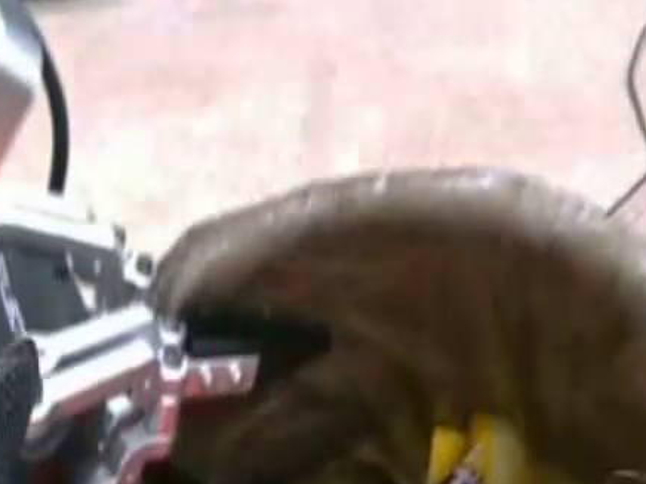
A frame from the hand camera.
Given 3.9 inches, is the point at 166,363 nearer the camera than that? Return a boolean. false
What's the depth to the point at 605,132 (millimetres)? 1165 millimetres
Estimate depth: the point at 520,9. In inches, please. 57.7 inches
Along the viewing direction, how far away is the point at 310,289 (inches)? 8.9 inches
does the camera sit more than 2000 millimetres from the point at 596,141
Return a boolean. false
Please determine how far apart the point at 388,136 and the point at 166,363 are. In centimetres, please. 102.4 centimetres
